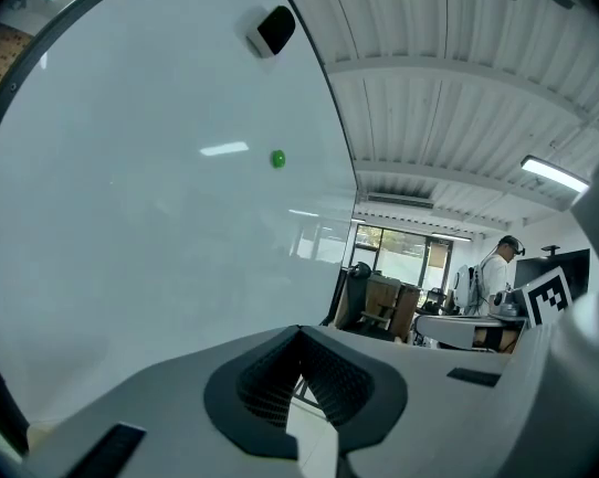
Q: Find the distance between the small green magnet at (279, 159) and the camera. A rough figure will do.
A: 28 centimetres
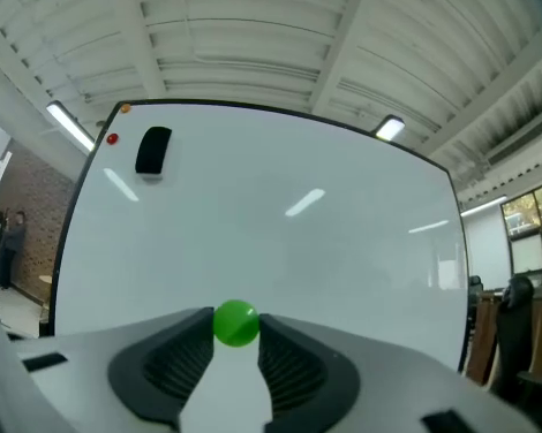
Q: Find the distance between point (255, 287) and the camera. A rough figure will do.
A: 28 centimetres
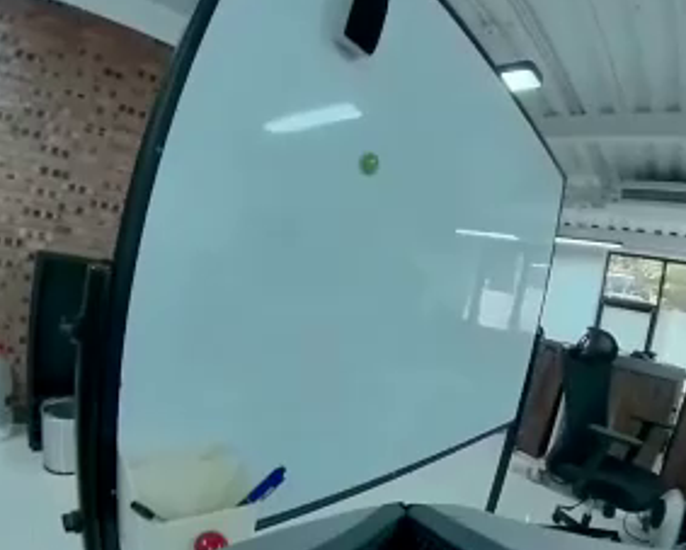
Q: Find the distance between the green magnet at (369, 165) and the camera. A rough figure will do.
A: 54 centimetres
